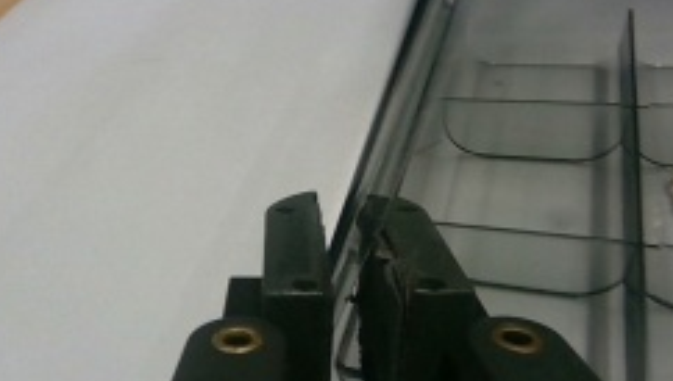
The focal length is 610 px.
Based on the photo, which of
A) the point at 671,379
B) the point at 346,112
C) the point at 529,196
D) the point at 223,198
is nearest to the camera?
the point at 671,379

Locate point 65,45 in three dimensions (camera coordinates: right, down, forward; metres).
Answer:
(-0.165, -0.088, 0.358)

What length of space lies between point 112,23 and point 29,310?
0.721 ft

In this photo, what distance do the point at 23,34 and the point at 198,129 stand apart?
0.629 ft

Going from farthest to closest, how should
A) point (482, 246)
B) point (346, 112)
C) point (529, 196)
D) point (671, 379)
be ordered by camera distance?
point (346, 112) > point (529, 196) > point (482, 246) > point (671, 379)

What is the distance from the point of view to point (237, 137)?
0.26 meters

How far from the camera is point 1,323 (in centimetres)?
20.3

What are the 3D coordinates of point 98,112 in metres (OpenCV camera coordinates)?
(-0.119, -0.039, 0.296)

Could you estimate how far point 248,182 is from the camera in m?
0.24

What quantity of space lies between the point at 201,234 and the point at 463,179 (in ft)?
0.32

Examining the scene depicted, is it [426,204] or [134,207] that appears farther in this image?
[134,207]

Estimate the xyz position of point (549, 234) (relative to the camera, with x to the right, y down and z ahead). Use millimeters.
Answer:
(63, 14, 185)

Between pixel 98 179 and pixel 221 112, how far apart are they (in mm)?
63

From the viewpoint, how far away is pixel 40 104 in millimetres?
312

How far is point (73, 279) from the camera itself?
0.704 feet

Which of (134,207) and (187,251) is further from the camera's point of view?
(134,207)

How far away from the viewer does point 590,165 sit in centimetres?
21.7

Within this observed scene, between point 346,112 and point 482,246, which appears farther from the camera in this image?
point 346,112

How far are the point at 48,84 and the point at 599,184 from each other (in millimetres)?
278

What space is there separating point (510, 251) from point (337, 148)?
0.09 meters

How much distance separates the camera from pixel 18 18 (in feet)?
1.32

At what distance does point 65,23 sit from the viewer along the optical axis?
0.38 meters

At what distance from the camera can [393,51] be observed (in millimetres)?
293
